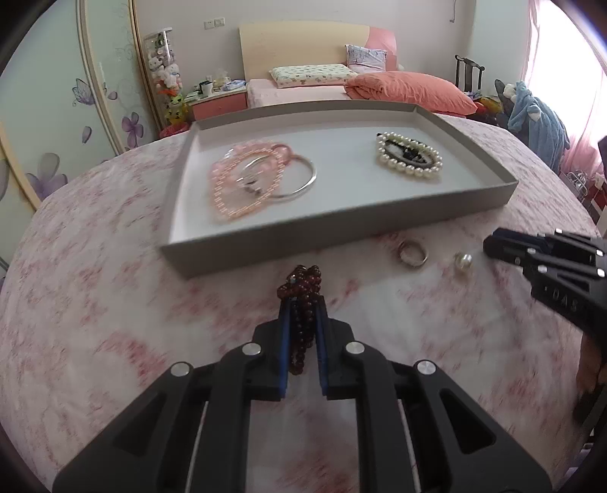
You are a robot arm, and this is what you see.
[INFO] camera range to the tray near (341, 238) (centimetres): 15.0
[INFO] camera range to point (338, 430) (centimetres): 8.8
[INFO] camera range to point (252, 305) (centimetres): 13.2
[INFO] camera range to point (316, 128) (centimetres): 27.0
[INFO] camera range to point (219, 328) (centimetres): 12.3
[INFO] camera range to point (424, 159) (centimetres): 22.3
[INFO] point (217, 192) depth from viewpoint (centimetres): 17.5
